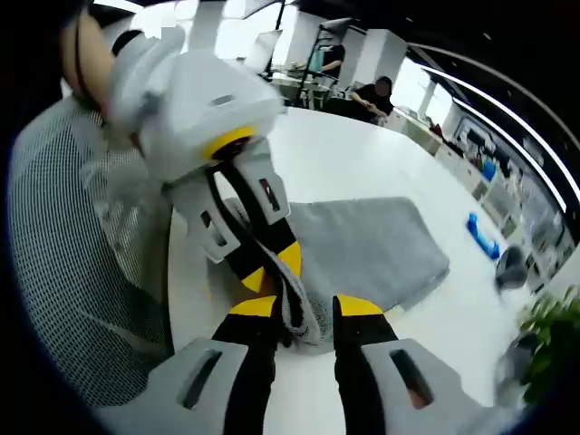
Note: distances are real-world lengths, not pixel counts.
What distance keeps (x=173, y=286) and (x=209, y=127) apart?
166 mm

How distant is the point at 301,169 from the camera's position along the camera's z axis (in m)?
0.36

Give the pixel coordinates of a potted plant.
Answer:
(548, 334)

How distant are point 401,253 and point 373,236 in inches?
2.23

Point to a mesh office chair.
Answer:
[73, 255]

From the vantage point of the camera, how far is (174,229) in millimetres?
194

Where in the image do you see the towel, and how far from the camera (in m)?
(363, 245), 0.259 m

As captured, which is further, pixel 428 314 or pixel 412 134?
pixel 412 134

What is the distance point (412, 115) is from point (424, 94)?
1.61 meters

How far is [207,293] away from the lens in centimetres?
15.8

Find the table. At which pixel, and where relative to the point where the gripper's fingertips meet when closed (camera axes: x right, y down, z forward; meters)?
(334,153), offset (0.074, -0.200, 0.333)

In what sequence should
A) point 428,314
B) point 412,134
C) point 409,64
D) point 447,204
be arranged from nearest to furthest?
point 428,314 < point 447,204 < point 412,134 < point 409,64

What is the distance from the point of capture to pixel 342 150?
1.602 ft

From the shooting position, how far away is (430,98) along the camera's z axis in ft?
14.11

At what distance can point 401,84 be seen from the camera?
3971 millimetres

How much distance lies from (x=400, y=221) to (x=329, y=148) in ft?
0.87

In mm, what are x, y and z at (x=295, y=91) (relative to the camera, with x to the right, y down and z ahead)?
(-58, -1470, 2011)

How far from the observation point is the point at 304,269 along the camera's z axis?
20.7cm

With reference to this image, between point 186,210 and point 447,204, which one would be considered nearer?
point 186,210

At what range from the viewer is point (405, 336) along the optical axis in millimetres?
170

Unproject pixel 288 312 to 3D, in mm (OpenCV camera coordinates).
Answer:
(-10, 82, 139)
